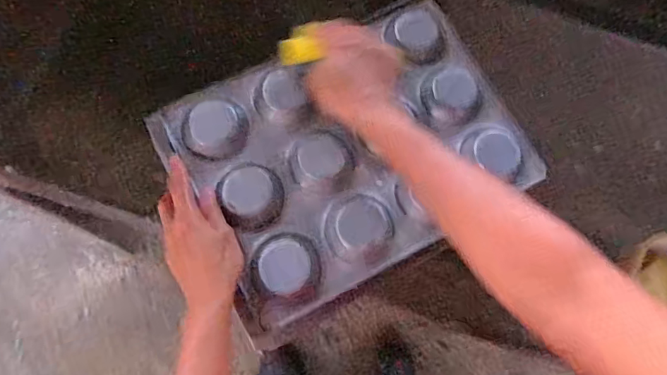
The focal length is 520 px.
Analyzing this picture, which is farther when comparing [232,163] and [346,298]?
[346,298]

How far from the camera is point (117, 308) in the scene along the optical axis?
128.7cm

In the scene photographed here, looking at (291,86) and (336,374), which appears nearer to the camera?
(291,86)

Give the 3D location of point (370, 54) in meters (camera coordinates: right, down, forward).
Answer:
(0.034, -0.120, 0.457)

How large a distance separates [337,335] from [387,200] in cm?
83.9

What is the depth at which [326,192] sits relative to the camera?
0.510 m

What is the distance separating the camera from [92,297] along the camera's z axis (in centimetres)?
129.6

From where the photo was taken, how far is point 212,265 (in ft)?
1.510

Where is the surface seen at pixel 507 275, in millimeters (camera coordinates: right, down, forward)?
(127, 63, 377)

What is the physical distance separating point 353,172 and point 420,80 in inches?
4.81

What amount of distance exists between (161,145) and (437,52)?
303mm

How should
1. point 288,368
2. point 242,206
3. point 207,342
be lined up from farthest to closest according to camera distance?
point 288,368, point 242,206, point 207,342

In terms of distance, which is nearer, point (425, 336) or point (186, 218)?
point (186, 218)

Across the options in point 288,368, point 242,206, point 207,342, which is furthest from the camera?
point 288,368

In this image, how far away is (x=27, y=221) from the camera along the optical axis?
51.36 inches

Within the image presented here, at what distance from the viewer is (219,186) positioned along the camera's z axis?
1.643 feet

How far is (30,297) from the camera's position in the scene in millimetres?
1287

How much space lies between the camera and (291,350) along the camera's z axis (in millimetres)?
1241

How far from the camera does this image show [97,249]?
4.262 feet

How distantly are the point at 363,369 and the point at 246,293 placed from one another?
869 mm

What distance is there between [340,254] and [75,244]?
1028 mm

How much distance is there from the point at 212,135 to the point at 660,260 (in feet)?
1.655

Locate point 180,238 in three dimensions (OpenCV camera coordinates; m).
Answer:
(-0.134, 0.044, 0.466)
